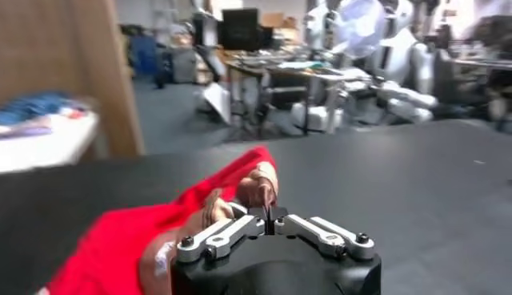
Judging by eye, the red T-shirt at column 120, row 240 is 0.32m from the camera.
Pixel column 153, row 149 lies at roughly 2.69m from the camera.
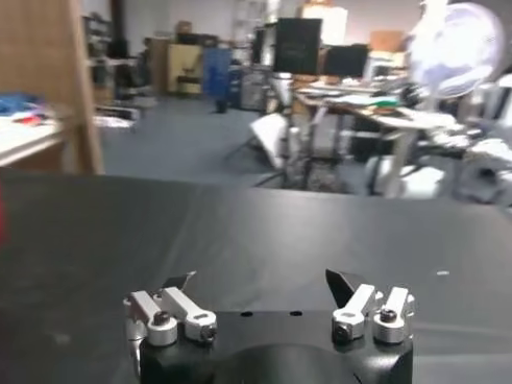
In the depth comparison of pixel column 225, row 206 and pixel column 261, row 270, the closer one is pixel column 261, row 270.
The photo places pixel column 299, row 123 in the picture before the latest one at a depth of 3.19m.
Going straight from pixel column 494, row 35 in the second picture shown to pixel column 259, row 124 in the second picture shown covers 2.18m.
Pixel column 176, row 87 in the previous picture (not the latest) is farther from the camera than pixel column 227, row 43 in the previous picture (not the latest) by 3.40m.
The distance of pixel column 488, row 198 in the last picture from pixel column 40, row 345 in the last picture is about 3.38m.
